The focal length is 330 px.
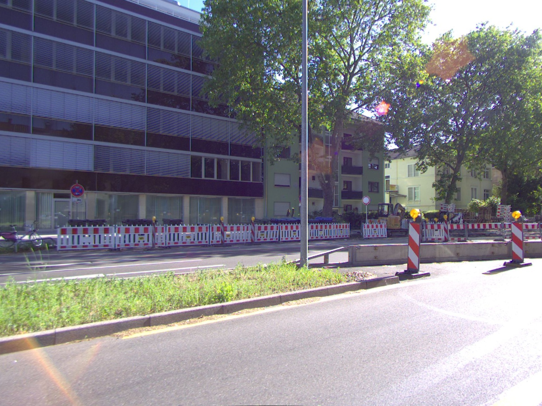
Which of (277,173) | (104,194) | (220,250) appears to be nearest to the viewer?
(220,250)

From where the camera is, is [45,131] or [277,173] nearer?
[45,131]

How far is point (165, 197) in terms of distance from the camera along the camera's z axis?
91.0 feet

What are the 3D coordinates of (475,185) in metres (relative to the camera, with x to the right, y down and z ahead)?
(32.35, -2.64, 53.01)

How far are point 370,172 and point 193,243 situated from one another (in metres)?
29.8

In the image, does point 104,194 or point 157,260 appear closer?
point 157,260

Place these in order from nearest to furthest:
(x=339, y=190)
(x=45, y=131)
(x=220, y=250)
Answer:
(x=220, y=250), (x=45, y=131), (x=339, y=190)

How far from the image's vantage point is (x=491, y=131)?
1328 inches

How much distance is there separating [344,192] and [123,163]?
23.8 m

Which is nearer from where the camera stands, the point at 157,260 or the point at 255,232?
the point at 157,260

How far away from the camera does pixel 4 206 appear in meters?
21.8

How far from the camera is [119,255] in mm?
11537

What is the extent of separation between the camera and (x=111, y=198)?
2548 centimetres

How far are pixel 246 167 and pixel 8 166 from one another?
19771 millimetres

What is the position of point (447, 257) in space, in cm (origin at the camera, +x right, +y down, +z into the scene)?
(534, 159, 1008)

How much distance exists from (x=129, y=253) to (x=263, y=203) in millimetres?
20774

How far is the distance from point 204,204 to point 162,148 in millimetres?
6018

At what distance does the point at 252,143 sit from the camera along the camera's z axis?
25968mm

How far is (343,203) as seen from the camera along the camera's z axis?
40.3 m

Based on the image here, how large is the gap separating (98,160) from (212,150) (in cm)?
1033

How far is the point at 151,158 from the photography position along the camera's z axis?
85.6 ft

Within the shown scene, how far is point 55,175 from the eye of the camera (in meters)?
22.7

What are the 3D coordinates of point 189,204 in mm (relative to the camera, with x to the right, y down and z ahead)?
(-7121, 152, 28898)
